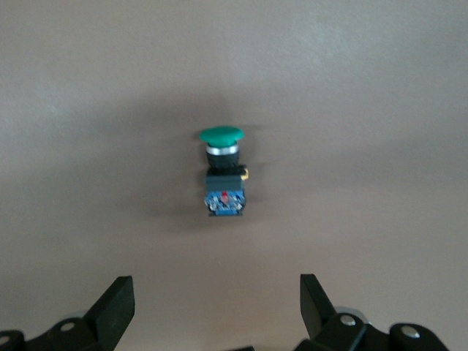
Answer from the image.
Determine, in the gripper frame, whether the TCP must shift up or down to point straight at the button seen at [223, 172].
up

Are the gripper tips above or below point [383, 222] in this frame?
below

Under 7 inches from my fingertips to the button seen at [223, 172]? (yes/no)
yes

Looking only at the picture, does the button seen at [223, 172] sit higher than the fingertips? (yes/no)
yes

